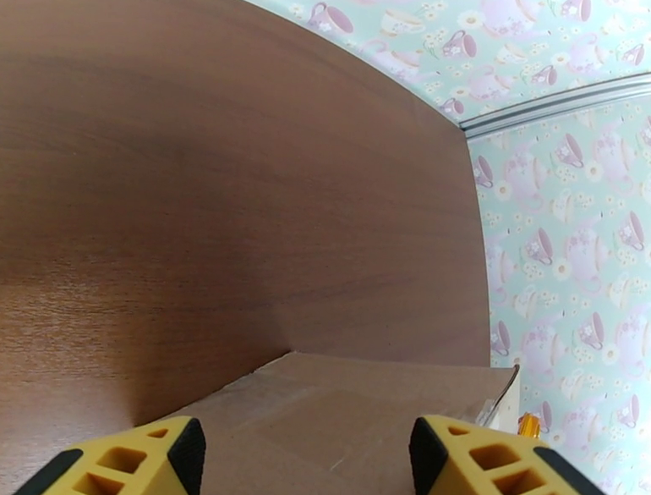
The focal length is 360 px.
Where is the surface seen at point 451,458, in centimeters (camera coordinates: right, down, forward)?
(2.8, 4.6, 6.4)

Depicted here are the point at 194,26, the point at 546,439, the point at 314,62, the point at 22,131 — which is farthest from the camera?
the point at 546,439

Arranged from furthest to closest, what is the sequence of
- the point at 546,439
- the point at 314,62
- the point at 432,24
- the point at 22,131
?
the point at 546,439 > the point at 432,24 > the point at 314,62 > the point at 22,131

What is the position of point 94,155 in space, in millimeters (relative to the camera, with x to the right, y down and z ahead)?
(-134, -55, 169)

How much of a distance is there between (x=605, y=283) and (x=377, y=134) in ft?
1.592

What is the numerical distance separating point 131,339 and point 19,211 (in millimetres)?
99

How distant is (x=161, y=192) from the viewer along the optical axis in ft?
0.656

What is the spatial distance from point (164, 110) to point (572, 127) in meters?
0.662

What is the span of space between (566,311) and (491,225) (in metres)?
0.227

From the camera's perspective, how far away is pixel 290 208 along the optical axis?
0.273 metres

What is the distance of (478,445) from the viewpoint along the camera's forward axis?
6.8 centimetres

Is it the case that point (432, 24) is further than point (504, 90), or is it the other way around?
point (504, 90)

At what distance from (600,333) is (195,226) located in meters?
0.648

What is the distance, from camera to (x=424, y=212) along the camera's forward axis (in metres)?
0.428

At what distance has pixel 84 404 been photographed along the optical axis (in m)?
0.145

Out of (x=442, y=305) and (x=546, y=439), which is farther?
(x=546, y=439)

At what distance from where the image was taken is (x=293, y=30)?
0.308 metres

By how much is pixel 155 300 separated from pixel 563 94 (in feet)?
2.279

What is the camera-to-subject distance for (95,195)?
0.169 meters

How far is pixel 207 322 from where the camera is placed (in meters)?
0.211

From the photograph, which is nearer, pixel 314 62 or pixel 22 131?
pixel 22 131

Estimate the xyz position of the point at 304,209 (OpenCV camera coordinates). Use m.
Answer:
(-0.017, -0.030, 0.284)

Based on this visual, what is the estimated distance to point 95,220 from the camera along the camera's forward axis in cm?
16.8
